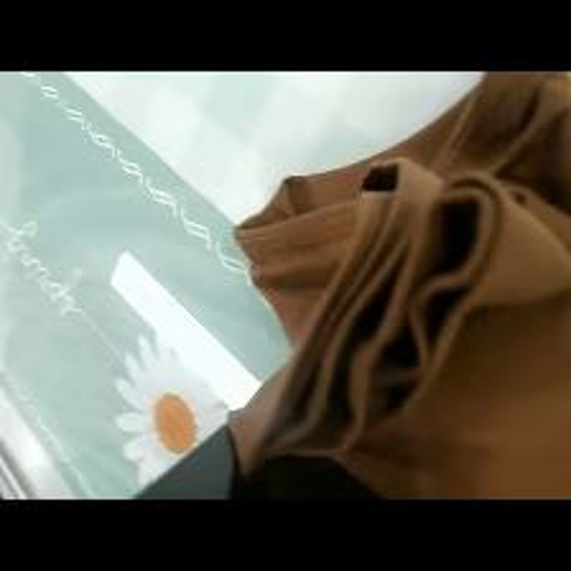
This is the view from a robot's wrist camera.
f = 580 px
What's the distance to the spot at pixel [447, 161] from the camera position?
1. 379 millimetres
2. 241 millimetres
2. 241 millimetres
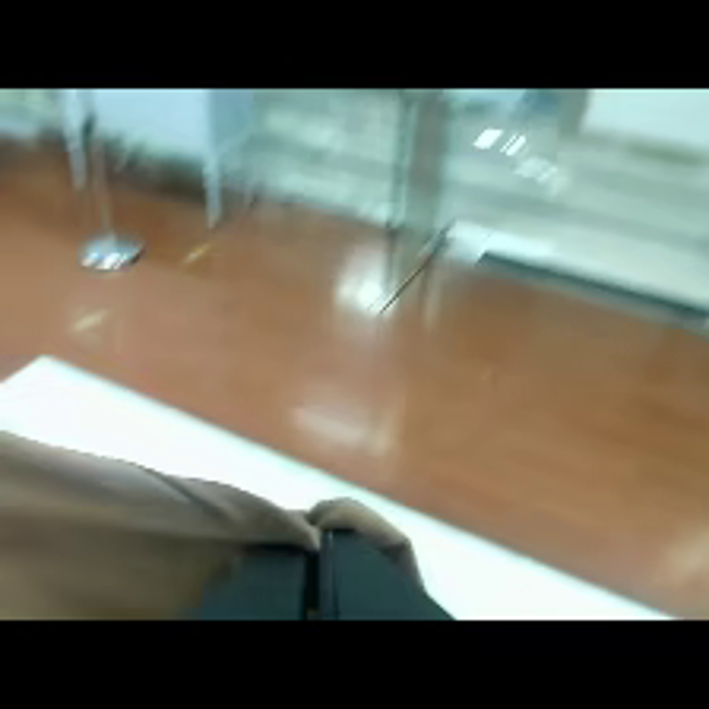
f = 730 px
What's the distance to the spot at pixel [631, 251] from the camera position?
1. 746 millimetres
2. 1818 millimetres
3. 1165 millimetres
2. 1818 millimetres
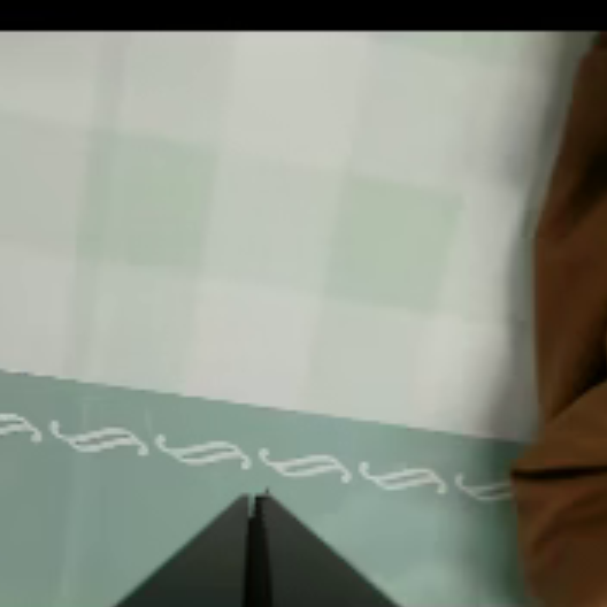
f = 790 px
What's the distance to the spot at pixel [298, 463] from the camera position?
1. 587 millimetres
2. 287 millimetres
2. 287 millimetres
